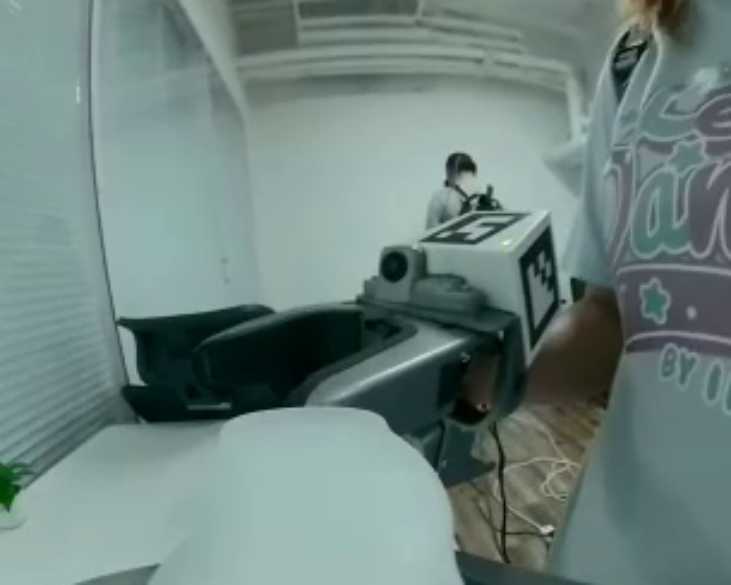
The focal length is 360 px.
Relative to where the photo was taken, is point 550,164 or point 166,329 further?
point 550,164

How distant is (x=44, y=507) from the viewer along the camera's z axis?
30.9 cm

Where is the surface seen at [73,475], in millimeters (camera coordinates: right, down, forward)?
(-448, 266, 396)

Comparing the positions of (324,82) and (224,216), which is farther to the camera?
(324,82)

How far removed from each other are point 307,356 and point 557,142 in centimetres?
394.2

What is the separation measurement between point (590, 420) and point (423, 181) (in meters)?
2.24

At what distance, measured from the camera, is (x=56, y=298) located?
54.0 centimetres

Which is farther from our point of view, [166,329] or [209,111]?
[209,111]

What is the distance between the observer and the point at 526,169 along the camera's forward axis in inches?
129.50

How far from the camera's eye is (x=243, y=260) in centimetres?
229.6

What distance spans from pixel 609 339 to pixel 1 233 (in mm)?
813

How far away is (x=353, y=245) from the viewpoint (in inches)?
119.82

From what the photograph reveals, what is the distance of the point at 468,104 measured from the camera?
323.9 centimetres

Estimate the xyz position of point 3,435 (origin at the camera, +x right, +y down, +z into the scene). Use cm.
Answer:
(-54.3, 18.9, 35.3)

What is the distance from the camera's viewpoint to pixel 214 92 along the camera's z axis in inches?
76.96

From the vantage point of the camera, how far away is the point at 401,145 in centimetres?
314.8

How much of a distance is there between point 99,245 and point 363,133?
9.066 feet

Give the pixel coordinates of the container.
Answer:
[310, 559]
